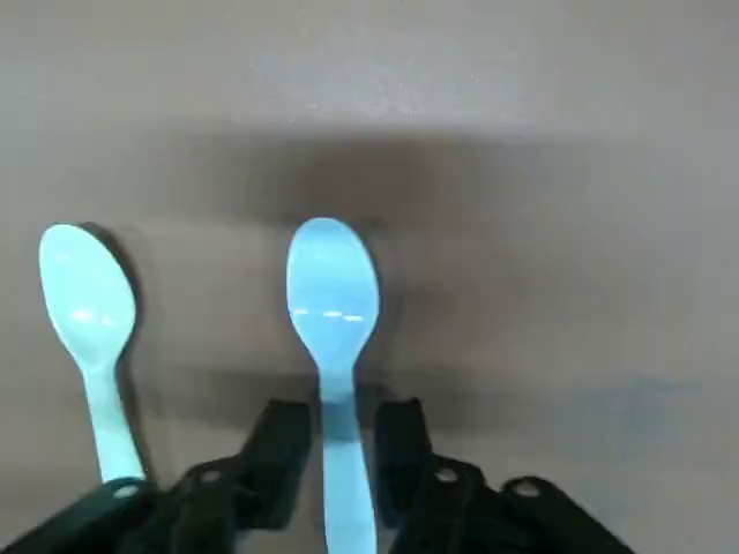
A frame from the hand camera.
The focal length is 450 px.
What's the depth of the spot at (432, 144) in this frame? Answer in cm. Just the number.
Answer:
14.6
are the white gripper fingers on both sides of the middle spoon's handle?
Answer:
Yes, but the fingers are black
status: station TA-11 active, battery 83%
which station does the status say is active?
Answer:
The active station is TA-11.
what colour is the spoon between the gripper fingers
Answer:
Light blue
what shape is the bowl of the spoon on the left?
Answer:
It's an elongated oval that tapers toward the handle.
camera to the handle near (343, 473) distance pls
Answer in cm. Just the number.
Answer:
17.6
